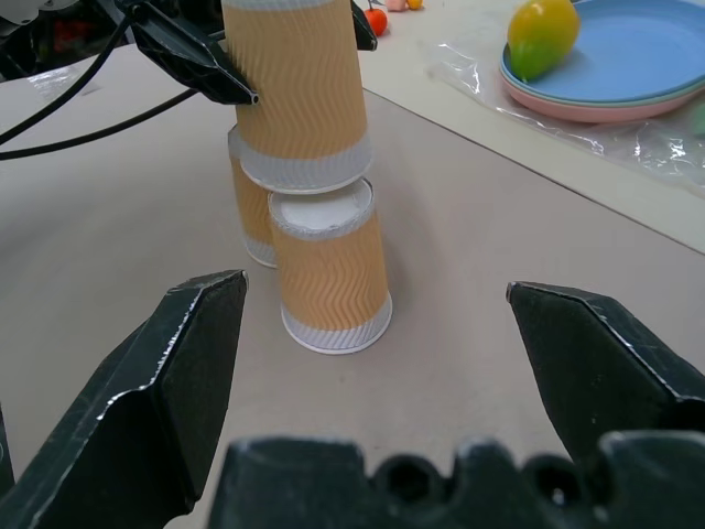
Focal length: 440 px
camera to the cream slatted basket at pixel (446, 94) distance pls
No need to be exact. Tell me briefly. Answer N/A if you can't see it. N/A
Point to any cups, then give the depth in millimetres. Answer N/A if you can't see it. (321, 265), 218 mm
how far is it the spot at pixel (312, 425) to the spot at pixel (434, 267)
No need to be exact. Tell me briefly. Straight line: 139 mm.
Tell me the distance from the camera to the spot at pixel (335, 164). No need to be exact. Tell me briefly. Close to 200 mm.
